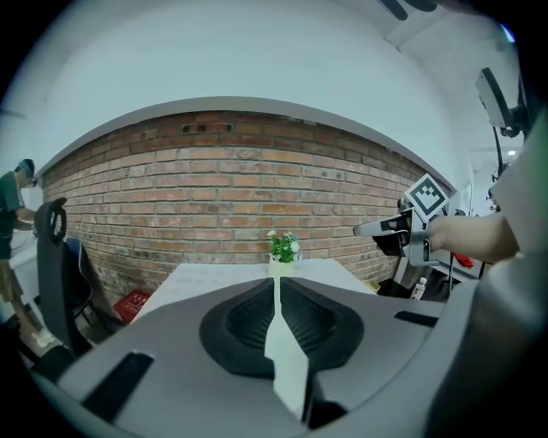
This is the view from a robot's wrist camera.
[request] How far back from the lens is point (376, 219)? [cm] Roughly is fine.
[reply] 71cm
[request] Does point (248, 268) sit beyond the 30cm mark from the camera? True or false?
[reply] true
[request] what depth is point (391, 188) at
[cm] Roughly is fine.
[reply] 70cm
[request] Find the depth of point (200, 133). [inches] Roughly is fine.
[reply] 18in
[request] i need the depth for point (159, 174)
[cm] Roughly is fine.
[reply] 45cm
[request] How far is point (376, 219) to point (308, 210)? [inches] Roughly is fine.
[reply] 20in
